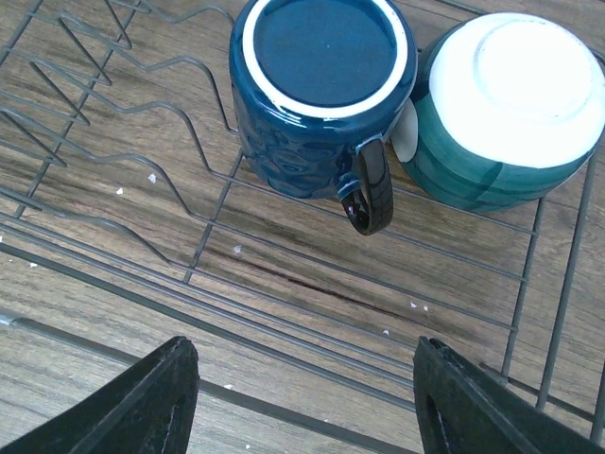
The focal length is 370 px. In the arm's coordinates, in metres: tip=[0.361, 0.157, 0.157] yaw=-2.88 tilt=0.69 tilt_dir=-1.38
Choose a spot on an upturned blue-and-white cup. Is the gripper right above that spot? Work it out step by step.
Upturned blue-and-white cup: pixel (500, 103)
Spot straight below the gripper: (294, 336)
Gap right in the picture: about 0.096 m
Gap up in the picture: about 0.110 m
Picture right, in the arm's axes = (cos(yaw), sin(yaw)) = (cos(-2.88), sin(-2.88)) = (-0.966, -0.259)
Picture up, in the arm's axes = (-sin(yaw), cos(yaw)) = (0.259, -0.966)
Move = gap right * picture right + gap up * picture up = 0.096 * (-0.966, -0.259) + 0.110 * (0.259, -0.966) = (-0.064, -0.131) m
Target = tip + move = (0.361, 0.157) + (-0.064, -0.131) = (0.297, 0.026) m
Distance to move = sqrt((-0.064)^2 + (-0.131)^2) = 0.146 m
Lined up (within 0.02 m)? 0.146 >= 0.02, so no
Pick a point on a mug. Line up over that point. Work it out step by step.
Mug: pixel (321, 84)
Spot straight below the gripper: (294, 336)
Gap right in the picture: about 0.009 m
Gap up in the picture: about 0.105 m
Picture right, in the arm's axes = (cos(yaw), sin(yaw)) = (cos(-2.88), sin(-2.88)) = (-0.966, -0.259)
Picture up, in the arm's axes = (-sin(yaw), cos(yaw)) = (0.259, -0.966)
Move = gap right * picture right + gap up * picture up = 0.009 * (-0.966, -0.259) + 0.105 * (0.259, -0.966) = (0.019, -0.104) m
Target = tip + move = (0.361, 0.157) + (0.019, -0.104) = (0.380, 0.053) m
Distance to move = sqrt(0.019^2 + (-0.104)^2) = 0.106 m
Lined up to begin with (within 0.02 m)? 0.106 >= 0.02, so no
